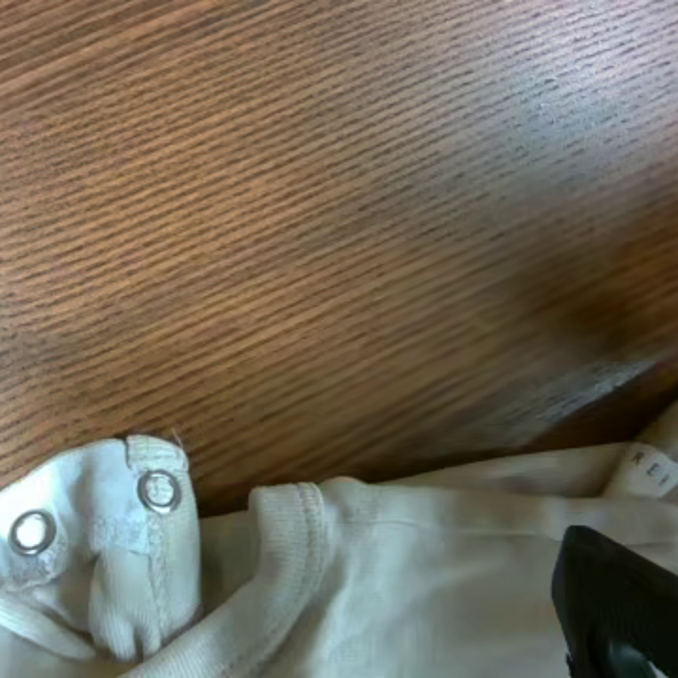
Along the gripper's pointing direction, would the metal snap located at 161,492 lie beyond a 2 centimeters advance? Format: JSON
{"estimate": true}
Left or right of the gripper: the metal snap located at 161,492? Format: JSON
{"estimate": "left"}
